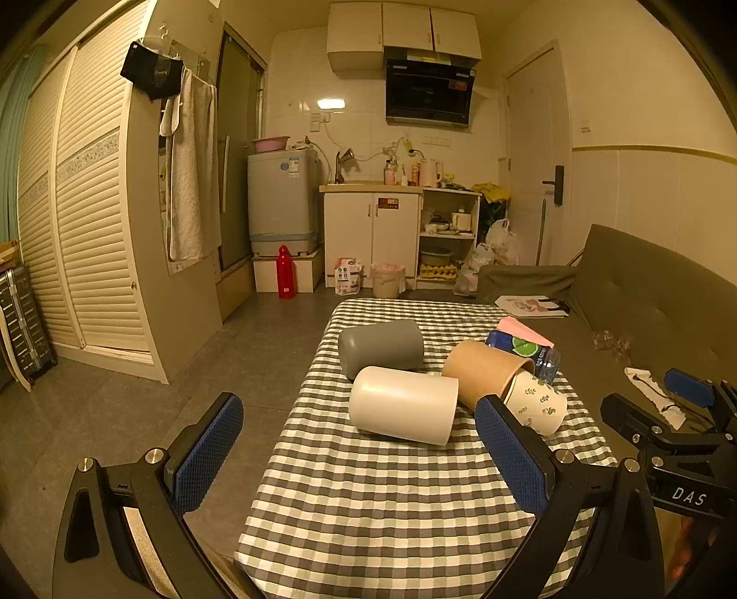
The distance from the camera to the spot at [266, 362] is 130.0 centimetres.
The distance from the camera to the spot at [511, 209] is 201.3 centimetres.
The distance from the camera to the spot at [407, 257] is 211.6 centimetres.
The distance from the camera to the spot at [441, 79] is 164.5 centimetres.
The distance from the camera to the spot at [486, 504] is 19.3 centimetres.
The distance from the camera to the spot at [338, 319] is 54.4 centimetres.
